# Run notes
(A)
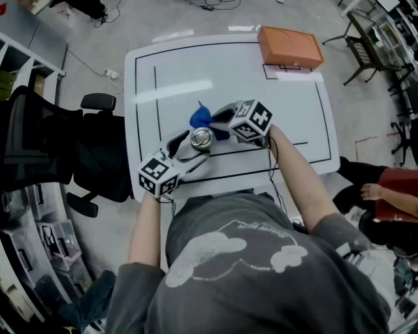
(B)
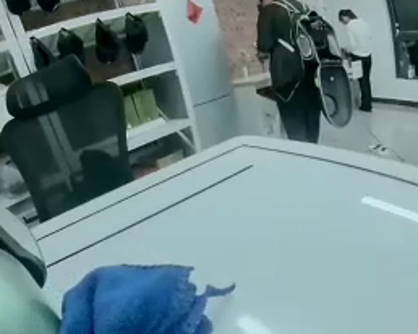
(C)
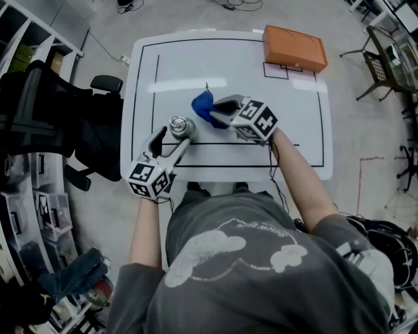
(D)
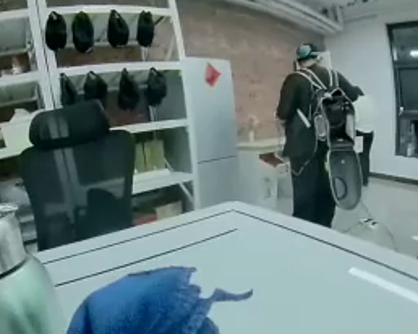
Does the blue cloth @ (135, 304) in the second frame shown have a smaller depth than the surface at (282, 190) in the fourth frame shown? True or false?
true
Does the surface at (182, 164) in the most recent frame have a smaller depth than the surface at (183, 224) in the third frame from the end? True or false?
false
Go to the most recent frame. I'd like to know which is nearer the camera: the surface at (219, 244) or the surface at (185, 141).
the surface at (219, 244)
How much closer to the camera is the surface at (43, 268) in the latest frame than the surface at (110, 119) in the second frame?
761 mm
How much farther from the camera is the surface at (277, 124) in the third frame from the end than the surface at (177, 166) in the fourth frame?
603 mm
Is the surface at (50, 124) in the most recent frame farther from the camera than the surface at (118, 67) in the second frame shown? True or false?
false
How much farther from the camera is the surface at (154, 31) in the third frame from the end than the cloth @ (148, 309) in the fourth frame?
1664 mm
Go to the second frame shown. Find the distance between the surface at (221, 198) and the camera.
~292 mm
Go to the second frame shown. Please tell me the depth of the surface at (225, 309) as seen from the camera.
~150 mm
